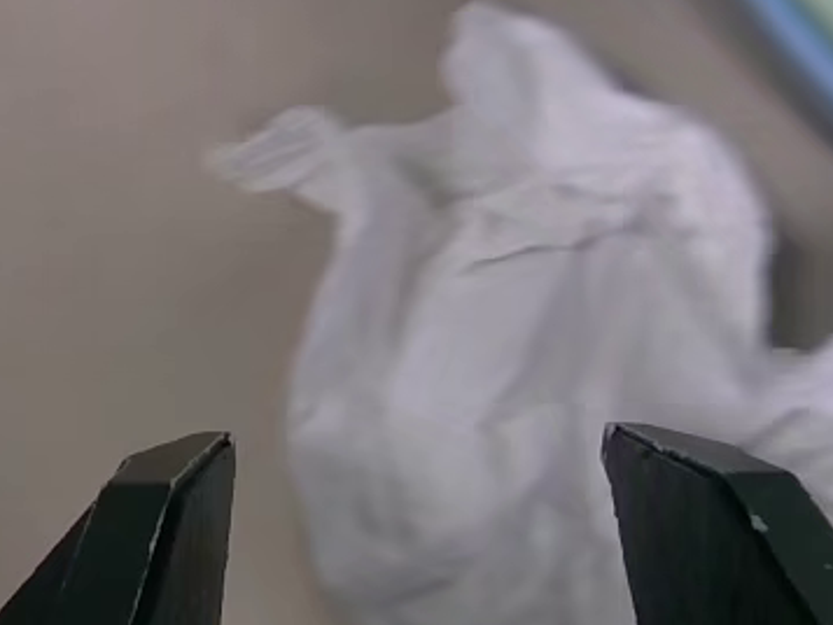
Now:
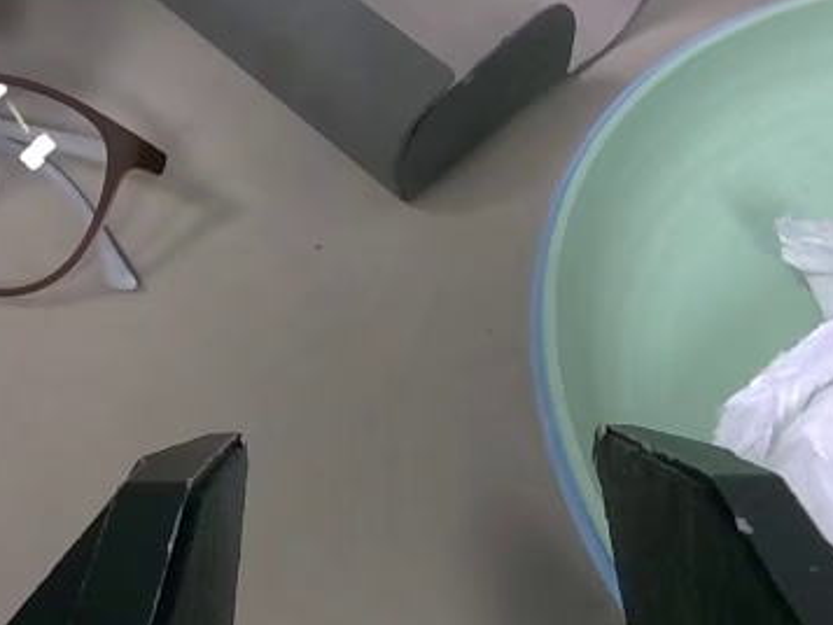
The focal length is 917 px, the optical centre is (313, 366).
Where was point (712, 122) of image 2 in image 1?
out of view
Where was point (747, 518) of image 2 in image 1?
on the gripper
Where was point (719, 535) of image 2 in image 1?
on the gripper
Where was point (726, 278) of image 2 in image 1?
out of view
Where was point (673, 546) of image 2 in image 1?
on the gripper
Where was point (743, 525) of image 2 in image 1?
on the gripper
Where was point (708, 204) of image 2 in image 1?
out of view
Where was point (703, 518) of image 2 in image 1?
on the gripper
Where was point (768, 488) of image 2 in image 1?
on the gripper
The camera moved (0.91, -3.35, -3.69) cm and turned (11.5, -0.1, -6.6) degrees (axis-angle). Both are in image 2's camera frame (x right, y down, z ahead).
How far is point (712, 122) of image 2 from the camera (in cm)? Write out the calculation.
Same point in image 1: out of view, so can't triangulate
Depth ≈ 15.7 cm
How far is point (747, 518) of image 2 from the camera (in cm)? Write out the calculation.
Same point in image 1: it moves with the camera, so can't triangulate
Depth ≈ 6.4 cm
